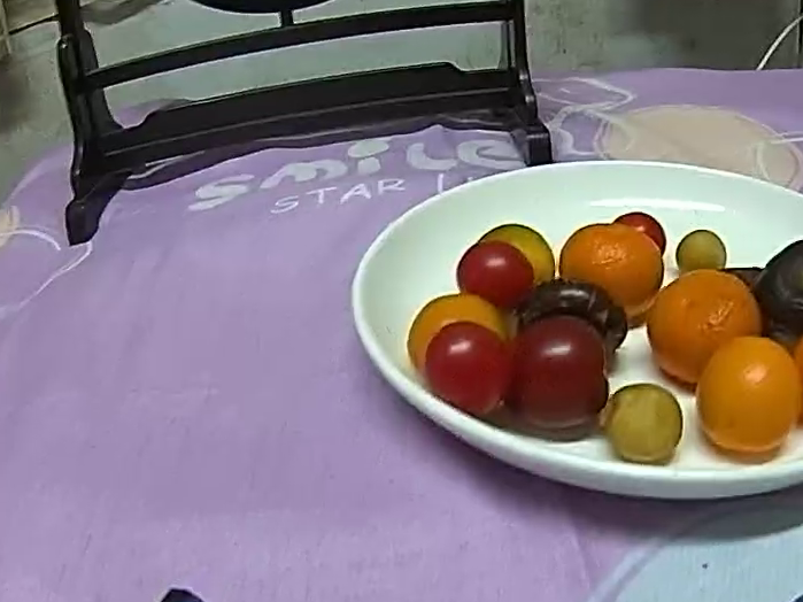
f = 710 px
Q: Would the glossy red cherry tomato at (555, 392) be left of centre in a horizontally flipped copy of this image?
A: yes
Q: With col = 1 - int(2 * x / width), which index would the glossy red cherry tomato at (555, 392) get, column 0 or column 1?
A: column 0
